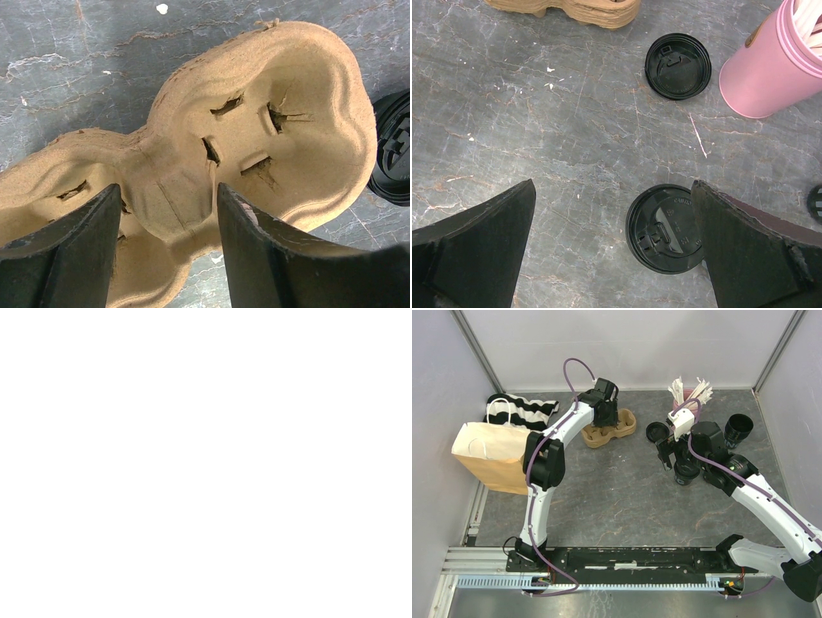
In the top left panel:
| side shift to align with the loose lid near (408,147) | right by 18.4 centimeters |
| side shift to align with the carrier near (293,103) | right by 7.0 centimeters |
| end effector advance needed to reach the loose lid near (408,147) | 5.6 centimeters |
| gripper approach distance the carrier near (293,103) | 4.0 centimeters |
